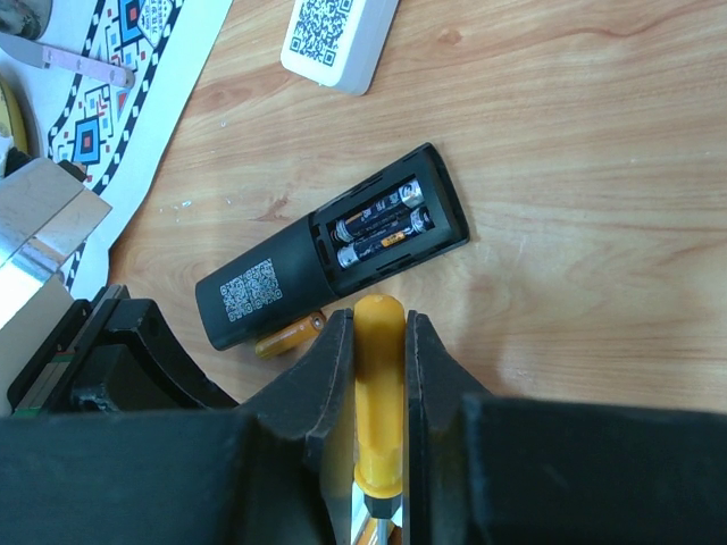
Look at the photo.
Q: Can you tell me which is farther away, point (x=378, y=206) or point (x=60, y=153)?
(A) point (x=60, y=153)
(B) point (x=378, y=206)
A: A
Q: Give me the depth of point (x=315, y=403).
(A) 5 cm
(B) 14 cm
(C) 25 cm
(D) 8 cm
A: D
Q: From the camera, how far is point (x=95, y=361)?
(A) 9 cm
(B) 6 cm
(C) 16 cm
A: C
Q: What is the distance between point (x=378, y=206) and point (x=315, y=403), measured point to point?
(A) 7 cm
(B) 11 cm
A: B
Q: Please determine how far apart point (x=394, y=511) and point (x=103, y=75) are.
(A) 61 cm
(B) 30 cm
(C) 15 cm
A: B
Q: If you measured straight from point (x=60, y=153) to point (x=576, y=434) with a ruler, what would you get?
(A) 20 cm
(B) 29 cm
(C) 14 cm
(D) 41 cm
A: D
